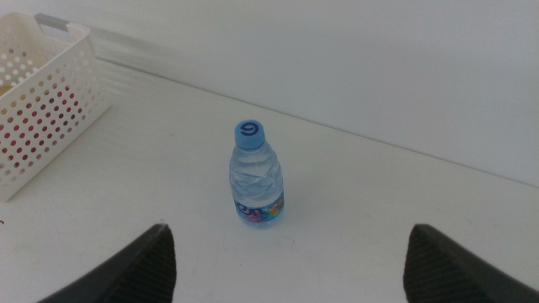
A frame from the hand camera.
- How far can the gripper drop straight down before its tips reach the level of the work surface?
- 33.1 cm
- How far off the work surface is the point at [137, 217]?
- 0.0 cm
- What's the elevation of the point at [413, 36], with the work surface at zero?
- 18.7 cm
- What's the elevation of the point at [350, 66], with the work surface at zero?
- 12.7 cm
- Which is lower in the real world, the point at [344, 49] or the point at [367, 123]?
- The point at [367, 123]
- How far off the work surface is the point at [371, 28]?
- 18.8 cm
